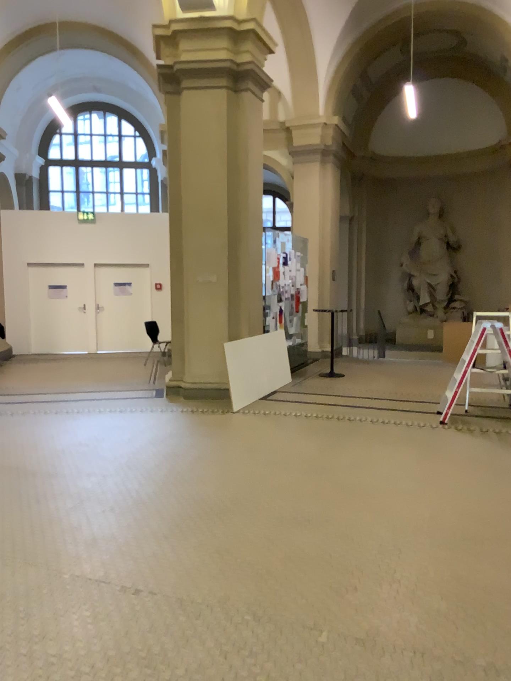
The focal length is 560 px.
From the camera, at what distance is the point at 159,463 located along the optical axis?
15.3 ft

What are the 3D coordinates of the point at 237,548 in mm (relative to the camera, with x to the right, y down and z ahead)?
(-112, 1189, 3191)

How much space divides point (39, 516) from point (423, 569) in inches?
93.6

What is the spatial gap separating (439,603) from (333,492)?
4.74ft

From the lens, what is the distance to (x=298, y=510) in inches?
146

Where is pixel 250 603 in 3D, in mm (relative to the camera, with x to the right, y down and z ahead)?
(-30, 1249, 2646)

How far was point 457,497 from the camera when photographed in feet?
12.9

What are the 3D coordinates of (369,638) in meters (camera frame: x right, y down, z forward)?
(0.48, 1.28, 2.40)

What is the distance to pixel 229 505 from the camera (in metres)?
3.81

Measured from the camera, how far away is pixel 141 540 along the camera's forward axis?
130 inches

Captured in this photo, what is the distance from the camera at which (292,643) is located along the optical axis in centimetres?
237

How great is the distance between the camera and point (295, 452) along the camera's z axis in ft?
16.3

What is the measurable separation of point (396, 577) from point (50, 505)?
2302 millimetres

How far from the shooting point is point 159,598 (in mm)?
2689

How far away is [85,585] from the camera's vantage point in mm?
2812
